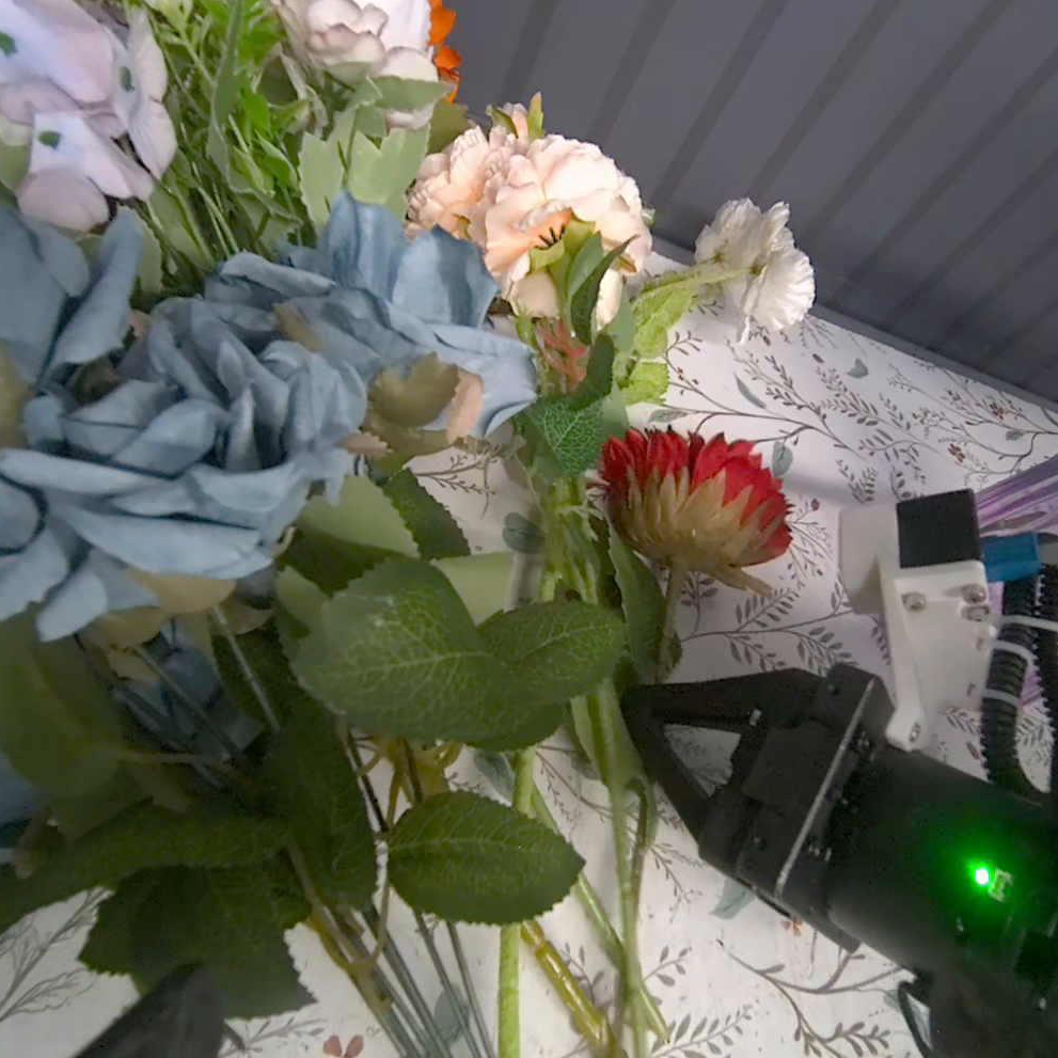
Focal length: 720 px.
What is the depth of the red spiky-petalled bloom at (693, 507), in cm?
28.8
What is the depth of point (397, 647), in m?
0.14
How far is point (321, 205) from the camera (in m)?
0.21
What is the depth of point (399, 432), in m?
0.20
